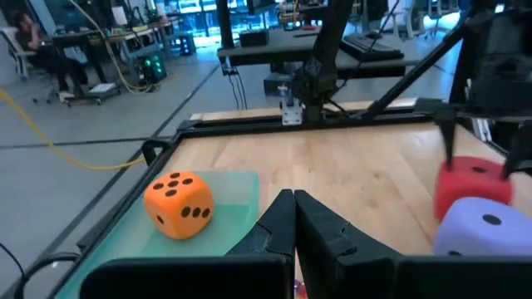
Q1. Relative to the gripper, is the translucent green tray at <134, 240> positioned on the left or the right in this image?
A1. left

Q2. to avoid bumping into the red die at <474, 179>, should the gripper go left or right?
A2. left

Q3. Toward the translucent green tray at <134, 240>, does the red die at <474, 179> need to move up or down in the image?
A3. down

